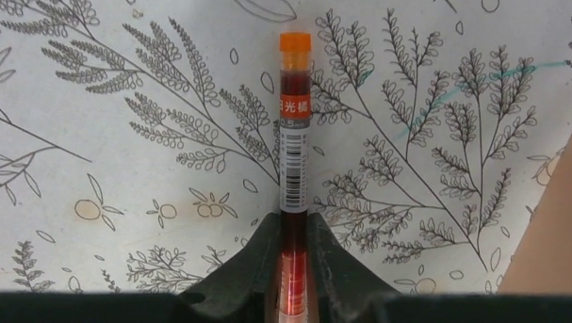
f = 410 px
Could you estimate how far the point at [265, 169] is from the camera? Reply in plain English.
The z-distance from the camera to the point at [265, 169] is 14.3 centimetres.
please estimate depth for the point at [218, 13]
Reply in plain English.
Relative to the camera, the point at [218, 13] sits at a depth of 12.3 centimetres.
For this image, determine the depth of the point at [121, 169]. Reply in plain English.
The point at [121, 169] sits 13.9 centimetres from the camera.
